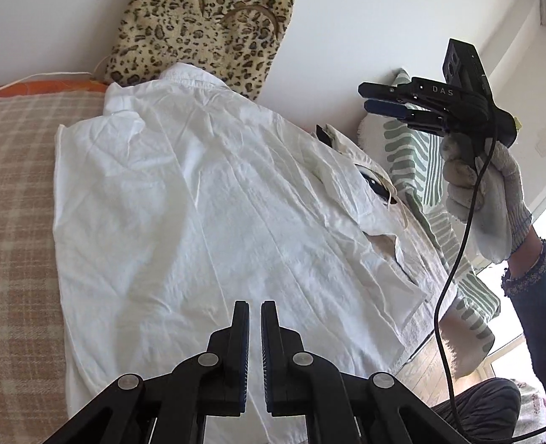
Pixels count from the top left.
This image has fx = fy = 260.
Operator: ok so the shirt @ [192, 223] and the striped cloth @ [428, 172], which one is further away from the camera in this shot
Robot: striped cloth
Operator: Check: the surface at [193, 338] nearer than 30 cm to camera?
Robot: Yep
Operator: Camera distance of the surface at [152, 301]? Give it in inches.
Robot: 6.4
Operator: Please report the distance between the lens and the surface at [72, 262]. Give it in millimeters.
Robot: 143
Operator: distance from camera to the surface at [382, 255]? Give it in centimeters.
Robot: 43.1
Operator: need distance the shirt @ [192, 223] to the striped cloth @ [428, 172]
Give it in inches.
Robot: 43.9
